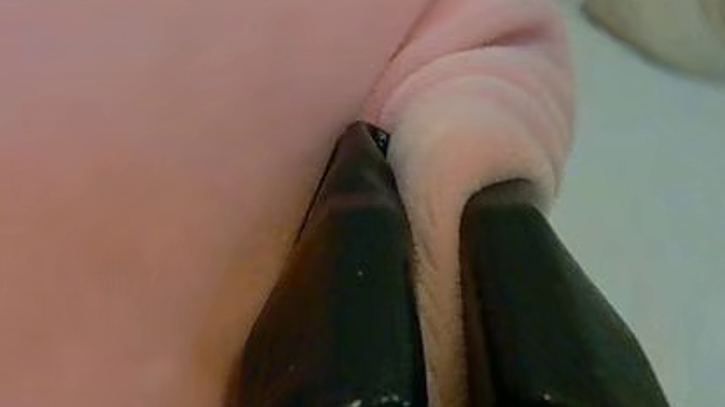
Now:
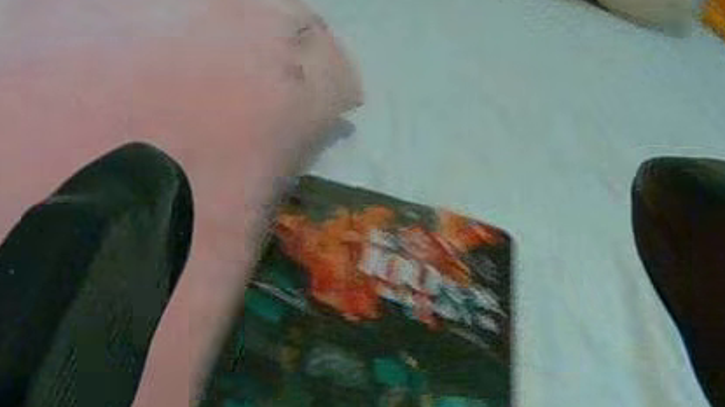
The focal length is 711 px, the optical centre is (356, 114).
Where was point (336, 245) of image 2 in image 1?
out of view
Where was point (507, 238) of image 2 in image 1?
out of view
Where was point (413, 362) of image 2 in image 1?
out of view
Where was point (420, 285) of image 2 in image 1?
out of view
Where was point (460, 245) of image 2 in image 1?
out of view
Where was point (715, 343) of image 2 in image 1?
on the gripper
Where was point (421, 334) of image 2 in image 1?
out of view
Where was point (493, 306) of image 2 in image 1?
out of view
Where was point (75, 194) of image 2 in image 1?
on the gripper
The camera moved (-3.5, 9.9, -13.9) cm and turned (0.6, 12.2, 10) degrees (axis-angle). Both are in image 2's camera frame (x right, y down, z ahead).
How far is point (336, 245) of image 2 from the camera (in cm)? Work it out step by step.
Same point in image 1: out of view, so can't triangulate
Depth ≈ 41.0 cm
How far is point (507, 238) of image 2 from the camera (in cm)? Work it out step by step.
Same point in image 1: out of view, so can't triangulate
Depth ≈ 46.1 cm
